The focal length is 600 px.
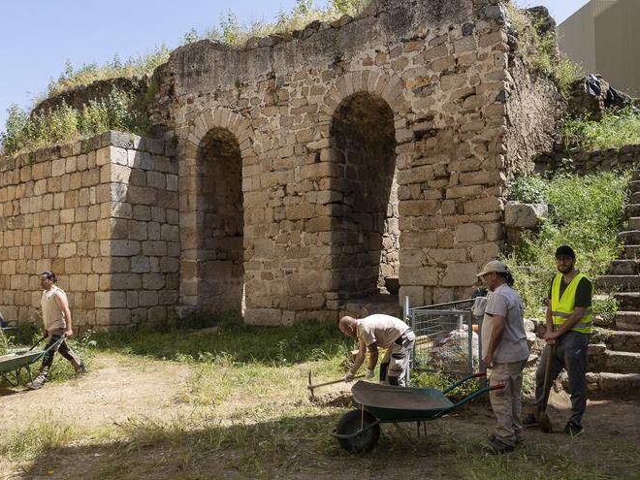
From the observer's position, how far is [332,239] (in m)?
9.71

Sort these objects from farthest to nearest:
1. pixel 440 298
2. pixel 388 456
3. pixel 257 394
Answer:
pixel 440 298
pixel 257 394
pixel 388 456

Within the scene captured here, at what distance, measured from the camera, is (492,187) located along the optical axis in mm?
8299

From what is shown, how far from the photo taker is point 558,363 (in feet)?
17.2

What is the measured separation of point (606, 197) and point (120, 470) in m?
7.25

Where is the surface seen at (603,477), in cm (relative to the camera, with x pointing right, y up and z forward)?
(182, -153, 382)

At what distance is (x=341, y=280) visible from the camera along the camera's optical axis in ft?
32.2

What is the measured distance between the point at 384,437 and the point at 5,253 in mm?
10550

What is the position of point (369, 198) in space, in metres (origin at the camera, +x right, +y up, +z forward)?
(0.89, 0.74, 10.69)

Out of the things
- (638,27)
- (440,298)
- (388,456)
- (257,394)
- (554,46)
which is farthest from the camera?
(638,27)

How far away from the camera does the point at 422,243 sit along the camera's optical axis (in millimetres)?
8821

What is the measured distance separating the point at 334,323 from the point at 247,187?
297 centimetres

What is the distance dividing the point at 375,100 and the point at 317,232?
2.37 meters

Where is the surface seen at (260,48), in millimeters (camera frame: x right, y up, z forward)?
(-1045, 3360, 10667)

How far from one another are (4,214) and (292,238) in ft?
21.5

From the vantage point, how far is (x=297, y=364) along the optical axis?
315 inches

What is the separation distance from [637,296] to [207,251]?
7533 millimetres

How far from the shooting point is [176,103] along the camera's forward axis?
38.5 ft

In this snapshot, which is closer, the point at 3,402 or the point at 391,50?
the point at 3,402

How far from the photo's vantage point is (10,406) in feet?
22.6

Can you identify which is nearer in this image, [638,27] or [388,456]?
[388,456]

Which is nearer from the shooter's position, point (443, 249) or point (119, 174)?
point (443, 249)

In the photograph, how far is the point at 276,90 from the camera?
34.4 ft
